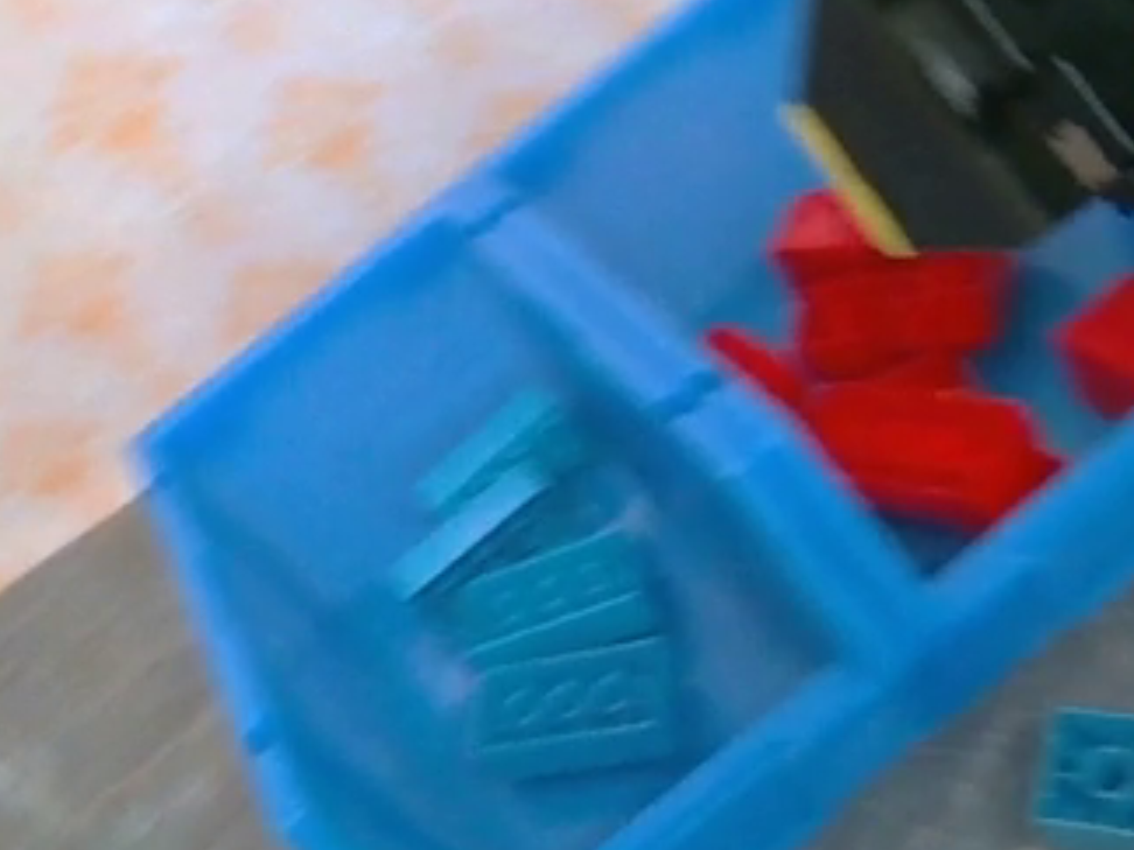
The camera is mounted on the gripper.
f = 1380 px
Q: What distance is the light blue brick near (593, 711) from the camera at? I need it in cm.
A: 42.8 cm
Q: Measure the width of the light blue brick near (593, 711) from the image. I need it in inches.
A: 1.4 in
